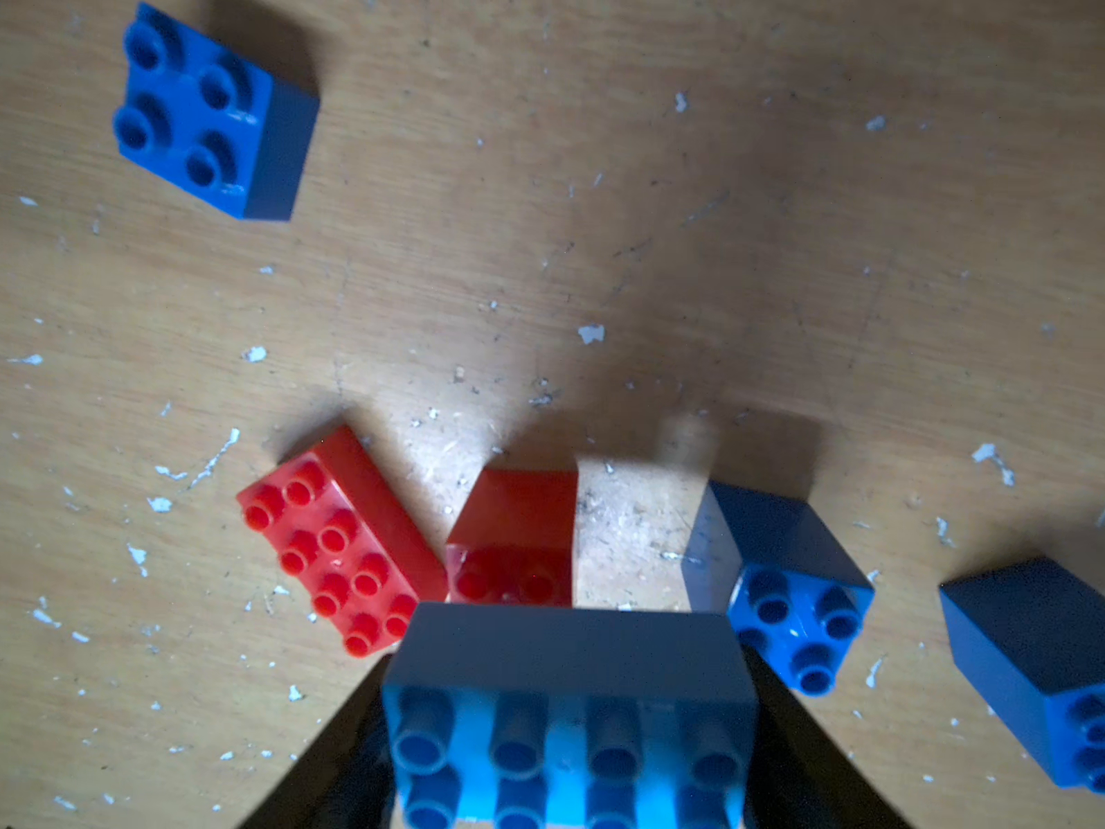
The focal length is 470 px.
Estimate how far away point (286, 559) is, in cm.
14.0
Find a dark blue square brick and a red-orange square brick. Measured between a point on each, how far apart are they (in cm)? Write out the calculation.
Dark blue square brick: pixel (791, 595), depth ≈ 10.7 cm
Red-orange square brick: pixel (511, 544), depth ≈ 11.3 cm
Difference across the image ≈ 6.6 cm
Depth difference = 11.3 - 10.7 = 0.6 cm
Distance = sqrt(difference across the image^2 + depth difference^2) = sqrt(6.6^2 + 0.6^2) = 6.6 cm
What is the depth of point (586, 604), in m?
0.162
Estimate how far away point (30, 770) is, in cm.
21.7
